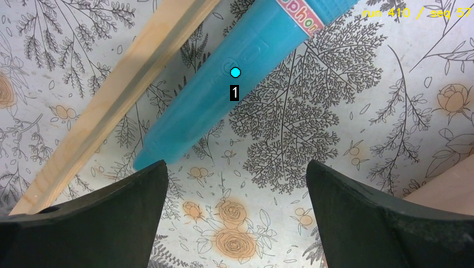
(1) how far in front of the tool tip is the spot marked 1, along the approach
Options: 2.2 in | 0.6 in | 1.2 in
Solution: 1.2 in
